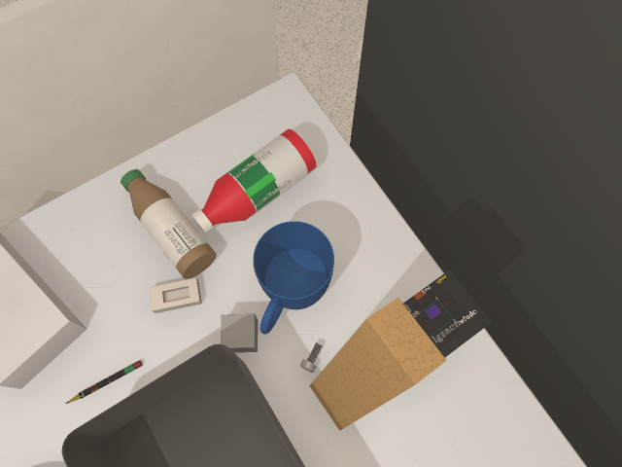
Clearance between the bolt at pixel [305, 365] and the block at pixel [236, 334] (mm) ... 56 mm
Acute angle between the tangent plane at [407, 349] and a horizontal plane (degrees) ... 13°
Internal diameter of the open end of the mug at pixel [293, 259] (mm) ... 91 mm
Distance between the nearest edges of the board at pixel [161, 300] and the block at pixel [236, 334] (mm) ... 39 mm
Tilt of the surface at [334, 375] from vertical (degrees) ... 13°
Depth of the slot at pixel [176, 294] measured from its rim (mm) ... 9 mm
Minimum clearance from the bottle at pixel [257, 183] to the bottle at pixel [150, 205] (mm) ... 5 mm
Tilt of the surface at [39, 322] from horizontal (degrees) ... 0°
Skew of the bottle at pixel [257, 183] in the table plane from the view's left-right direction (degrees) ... 39°
